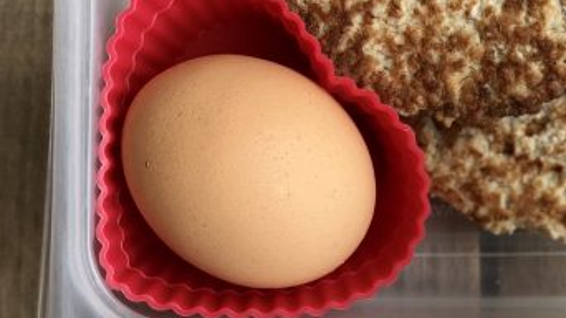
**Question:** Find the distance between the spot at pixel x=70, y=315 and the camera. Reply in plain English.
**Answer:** Judging by eye, the spot at pixel x=70, y=315 is 45.7 centimetres from the camera.

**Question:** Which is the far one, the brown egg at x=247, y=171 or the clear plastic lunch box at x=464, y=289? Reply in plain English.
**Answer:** Between the brown egg at x=247, y=171 and the clear plastic lunch box at x=464, y=289, the object deeper in the scene is the clear plastic lunch box.

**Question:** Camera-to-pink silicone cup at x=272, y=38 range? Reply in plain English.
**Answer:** From the lens, the pink silicone cup at x=272, y=38 is about 47.2 centimetres away.

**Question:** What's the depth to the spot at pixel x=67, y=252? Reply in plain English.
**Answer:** The distance from the camera to the spot at pixel x=67, y=252 is 45.4 centimetres.

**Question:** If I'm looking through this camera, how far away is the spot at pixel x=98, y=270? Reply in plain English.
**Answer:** Seen from the camera, the spot at pixel x=98, y=270 lies at a depth of 45.7 centimetres.

